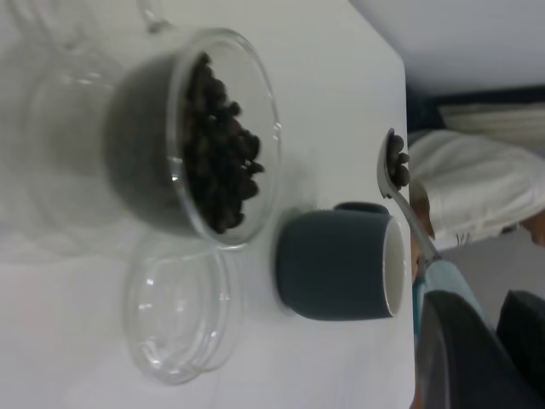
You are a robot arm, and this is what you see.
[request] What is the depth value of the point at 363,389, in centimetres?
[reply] about 64.4 cm
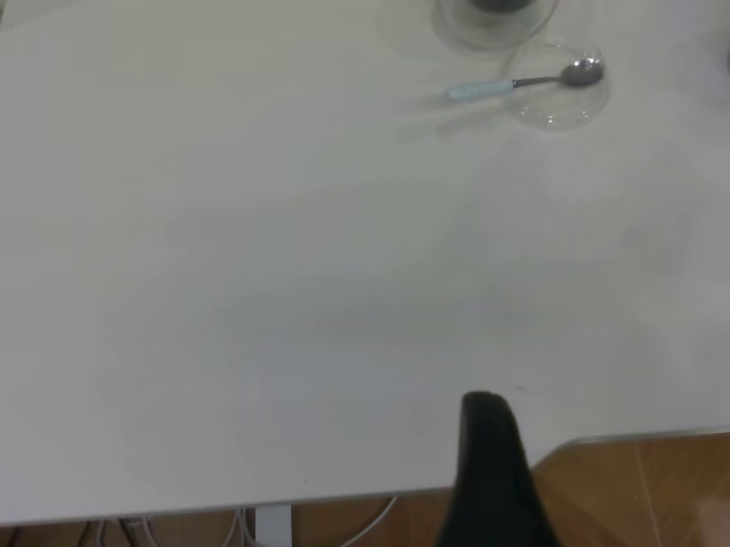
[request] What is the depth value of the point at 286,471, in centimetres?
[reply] about 46.1 cm
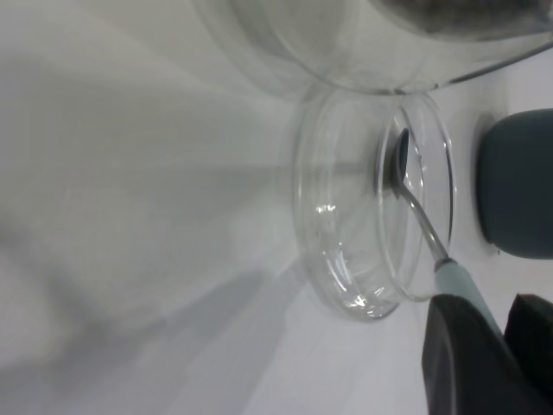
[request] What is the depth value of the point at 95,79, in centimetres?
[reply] about 11.3 cm
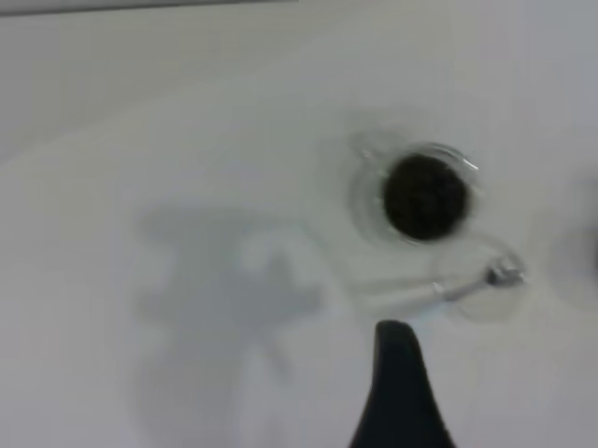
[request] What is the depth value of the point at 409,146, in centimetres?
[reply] about 56.0 cm
